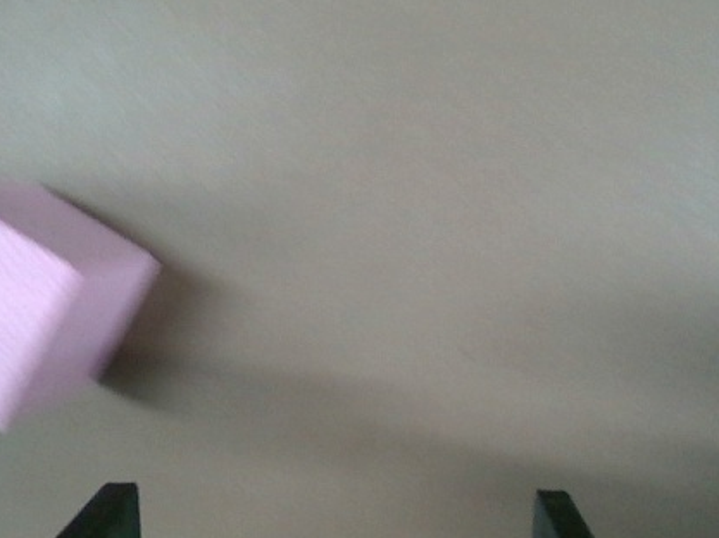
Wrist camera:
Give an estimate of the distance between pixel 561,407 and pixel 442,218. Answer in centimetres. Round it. 9 cm.
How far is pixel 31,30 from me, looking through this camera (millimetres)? 271 mm.
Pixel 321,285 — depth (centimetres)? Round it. 27 cm.
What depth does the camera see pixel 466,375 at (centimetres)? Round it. 26 cm.
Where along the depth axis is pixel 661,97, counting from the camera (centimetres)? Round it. 24 cm.
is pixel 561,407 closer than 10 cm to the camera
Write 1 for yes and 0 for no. 0
